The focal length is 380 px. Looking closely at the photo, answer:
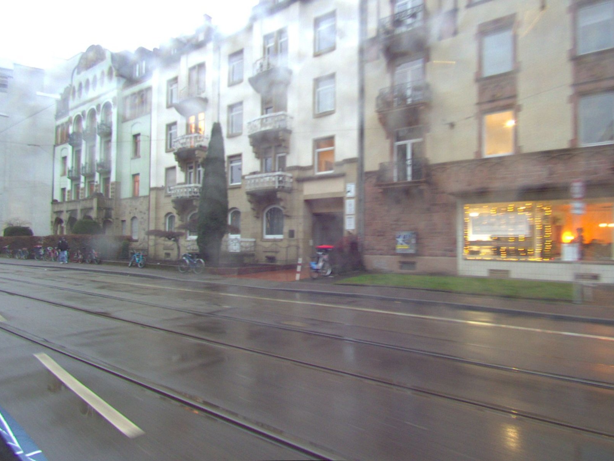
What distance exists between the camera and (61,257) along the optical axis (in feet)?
84.2

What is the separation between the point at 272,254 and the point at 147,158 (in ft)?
54.4

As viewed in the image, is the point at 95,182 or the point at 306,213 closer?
the point at 306,213

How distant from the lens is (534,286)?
11506mm

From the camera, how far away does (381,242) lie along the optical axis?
1939 centimetres

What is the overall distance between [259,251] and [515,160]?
48.2ft

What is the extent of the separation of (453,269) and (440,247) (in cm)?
112

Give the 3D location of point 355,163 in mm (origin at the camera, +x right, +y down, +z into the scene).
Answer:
(2558, -3410, 20206)

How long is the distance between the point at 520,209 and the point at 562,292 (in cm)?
929

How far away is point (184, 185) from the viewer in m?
28.8

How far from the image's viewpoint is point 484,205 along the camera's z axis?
679 inches

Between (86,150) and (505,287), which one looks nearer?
(505,287)

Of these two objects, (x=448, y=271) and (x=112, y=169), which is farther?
(x=112, y=169)

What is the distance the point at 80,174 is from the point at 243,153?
22974 mm

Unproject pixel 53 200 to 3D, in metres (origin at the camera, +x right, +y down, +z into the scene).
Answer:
(-29.06, -3.29, 43.75)

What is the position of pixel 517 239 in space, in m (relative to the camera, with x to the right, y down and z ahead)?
(10.34, 0.45, 18.80)

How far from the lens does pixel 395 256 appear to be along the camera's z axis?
18.9 metres

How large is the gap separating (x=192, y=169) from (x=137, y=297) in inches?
800

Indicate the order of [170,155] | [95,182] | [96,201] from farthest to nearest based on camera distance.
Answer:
1. [95,182]
2. [96,201]
3. [170,155]

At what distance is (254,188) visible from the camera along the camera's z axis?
75.0 feet

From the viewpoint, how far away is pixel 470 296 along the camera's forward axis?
11121 millimetres

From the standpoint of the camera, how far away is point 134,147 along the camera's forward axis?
34216mm

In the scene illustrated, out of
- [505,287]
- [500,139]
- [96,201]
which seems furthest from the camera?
[96,201]
